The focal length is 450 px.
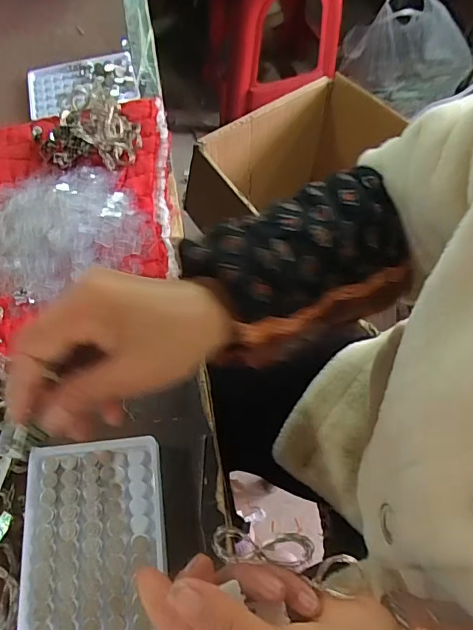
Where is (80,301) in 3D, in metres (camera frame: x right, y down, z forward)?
(-0.078, -0.006, 0.218)

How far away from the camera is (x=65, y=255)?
416 mm

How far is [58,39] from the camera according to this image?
2.021 feet

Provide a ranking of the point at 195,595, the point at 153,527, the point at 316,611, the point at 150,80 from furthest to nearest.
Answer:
the point at 150,80 → the point at 153,527 → the point at 316,611 → the point at 195,595

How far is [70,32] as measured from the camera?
0.624 meters

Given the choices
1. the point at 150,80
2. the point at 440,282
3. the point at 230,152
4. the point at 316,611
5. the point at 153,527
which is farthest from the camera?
the point at 230,152

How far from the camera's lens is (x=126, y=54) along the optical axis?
0.590m

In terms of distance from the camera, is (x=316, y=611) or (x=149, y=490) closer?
(x=316, y=611)

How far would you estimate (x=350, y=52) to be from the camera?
1.554 m

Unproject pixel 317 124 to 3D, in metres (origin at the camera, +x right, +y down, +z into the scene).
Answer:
(0.158, -0.389, 0.991)

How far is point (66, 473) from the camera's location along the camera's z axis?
1.011ft

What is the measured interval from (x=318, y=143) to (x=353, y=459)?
78.8 cm

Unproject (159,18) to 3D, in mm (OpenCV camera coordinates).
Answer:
(-279, -1016, 1612)

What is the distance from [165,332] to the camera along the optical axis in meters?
0.240

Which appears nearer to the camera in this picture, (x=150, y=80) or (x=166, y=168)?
(x=166, y=168)

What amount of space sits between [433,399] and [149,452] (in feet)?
0.630

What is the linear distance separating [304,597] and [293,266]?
0.589ft

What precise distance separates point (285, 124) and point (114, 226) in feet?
2.018

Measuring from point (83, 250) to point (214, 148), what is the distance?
0.514 metres

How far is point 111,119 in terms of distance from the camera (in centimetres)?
48.0

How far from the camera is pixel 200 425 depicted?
0.352 metres

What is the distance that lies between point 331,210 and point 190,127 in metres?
1.493

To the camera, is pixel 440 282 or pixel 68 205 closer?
pixel 440 282
